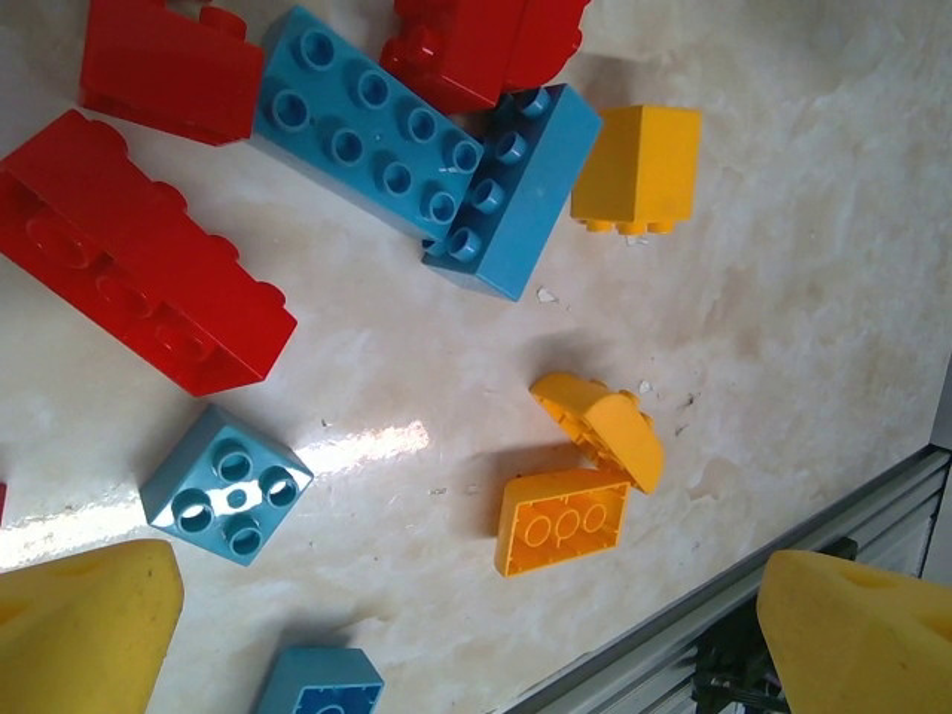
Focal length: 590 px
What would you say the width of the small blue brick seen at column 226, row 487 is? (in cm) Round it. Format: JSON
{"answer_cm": 4}
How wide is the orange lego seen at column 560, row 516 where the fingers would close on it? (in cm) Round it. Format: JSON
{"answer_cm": 4}
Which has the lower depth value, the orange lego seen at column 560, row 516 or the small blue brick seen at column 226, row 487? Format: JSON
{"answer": "small blue brick"}
